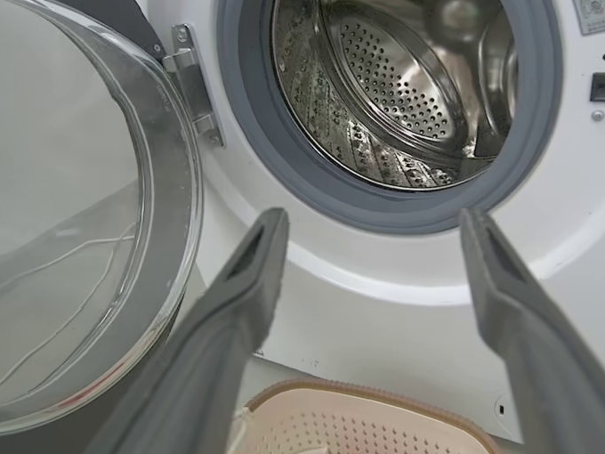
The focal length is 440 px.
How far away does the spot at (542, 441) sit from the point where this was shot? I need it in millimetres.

approx. 63 mm

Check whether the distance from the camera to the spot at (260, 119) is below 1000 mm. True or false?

true

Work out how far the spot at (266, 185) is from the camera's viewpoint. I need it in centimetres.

approx. 54.7 cm

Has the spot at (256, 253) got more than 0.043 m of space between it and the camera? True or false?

true

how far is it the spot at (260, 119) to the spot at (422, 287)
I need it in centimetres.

approx. 26.7 cm

